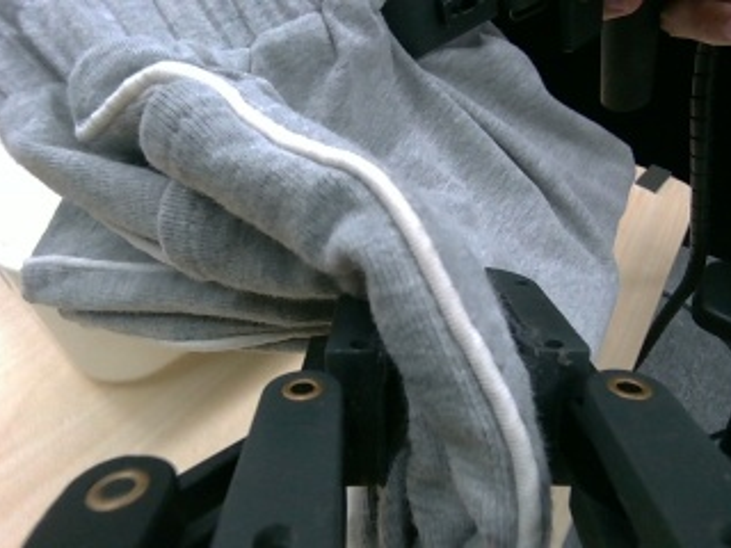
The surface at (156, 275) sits 10.0 cm from the camera.
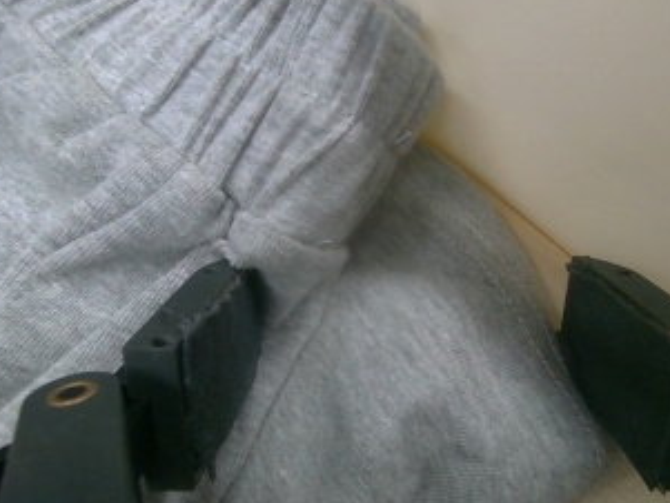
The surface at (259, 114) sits 8.1 cm from the camera.
